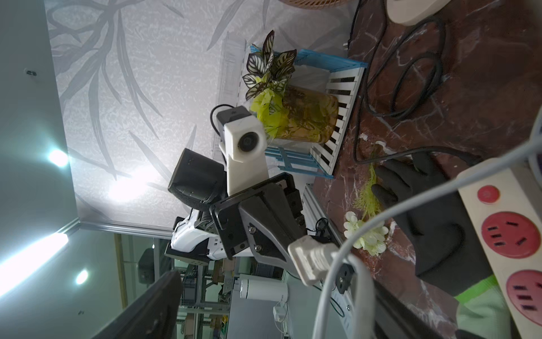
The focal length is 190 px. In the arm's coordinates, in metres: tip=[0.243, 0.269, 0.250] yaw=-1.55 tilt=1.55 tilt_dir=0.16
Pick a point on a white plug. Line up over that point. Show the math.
White plug: at (311, 261)
Where the gripper would land: right of the picture
Gap right in the picture: about -0.015 m
Gap up in the picture: about 0.022 m
Picture right, in the arm's axes = (cos(yaw), sin(yaw)) = (cos(-1.55), sin(-1.55)) = (0.021, -1.000)
Picture up, in the arm's axes = (-sin(yaw), cos(yaw)) = (1.000, 0.021)
Move = gap right * picture right + gap up * picture up = -0.015 * (0.021, -1.000) + 0.022 * (1.000, 0.021) = (0.022, 0.015) m
Goal = tip + move = (0.243, 0.269) + (0.022, 0.015) = (0.265, 0.284) m
Length of the move = sqrt(0.022^2 + 0.015^2) = 0.027 m
Already lined up (within 0.02 m)? 0.027 >= 0.02, so no
